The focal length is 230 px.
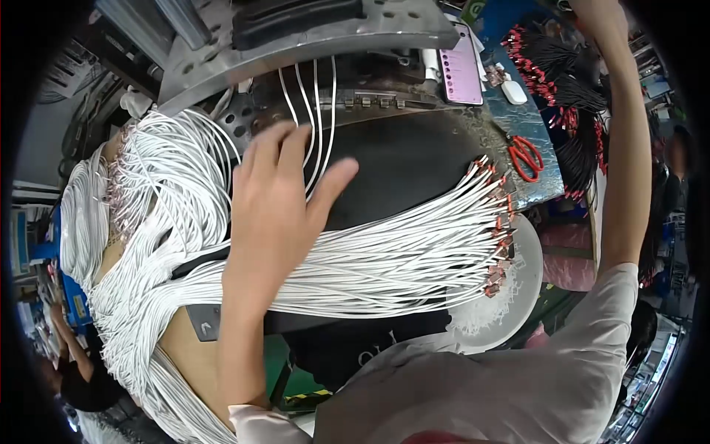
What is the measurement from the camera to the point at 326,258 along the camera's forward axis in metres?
0.27

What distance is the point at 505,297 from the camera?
745mm

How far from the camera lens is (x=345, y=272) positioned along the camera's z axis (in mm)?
262

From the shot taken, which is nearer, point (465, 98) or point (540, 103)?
point (465, 98)

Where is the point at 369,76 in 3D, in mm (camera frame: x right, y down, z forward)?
(18, -231, 285)

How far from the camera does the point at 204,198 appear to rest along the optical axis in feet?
0.69

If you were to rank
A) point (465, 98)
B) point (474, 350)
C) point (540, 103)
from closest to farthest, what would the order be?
1. point (465, 98)
2. point (540, 103)
3. point (474, 350)

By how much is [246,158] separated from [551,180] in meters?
0.49

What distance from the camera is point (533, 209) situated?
0.99 m

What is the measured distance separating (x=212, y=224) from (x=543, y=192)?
0.53 m

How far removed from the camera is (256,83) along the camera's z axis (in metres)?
0.27

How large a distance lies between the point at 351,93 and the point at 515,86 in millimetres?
324

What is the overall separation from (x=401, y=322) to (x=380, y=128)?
1.540 ft

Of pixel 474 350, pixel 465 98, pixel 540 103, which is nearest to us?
pixel 465 98

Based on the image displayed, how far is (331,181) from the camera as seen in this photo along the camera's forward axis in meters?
0.19

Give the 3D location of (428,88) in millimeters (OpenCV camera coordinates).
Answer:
(112, -227, 298)

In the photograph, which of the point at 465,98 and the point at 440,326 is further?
the point at 440,326

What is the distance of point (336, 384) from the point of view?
486 millimetres

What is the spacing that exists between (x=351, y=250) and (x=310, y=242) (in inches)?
3.45

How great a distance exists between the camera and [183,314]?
0.28 metres

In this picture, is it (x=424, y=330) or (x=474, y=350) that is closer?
(x=424, y=330)

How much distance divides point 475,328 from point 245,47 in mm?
986

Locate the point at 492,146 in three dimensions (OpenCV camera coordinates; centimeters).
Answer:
(21.9, -13.7, 30.3)
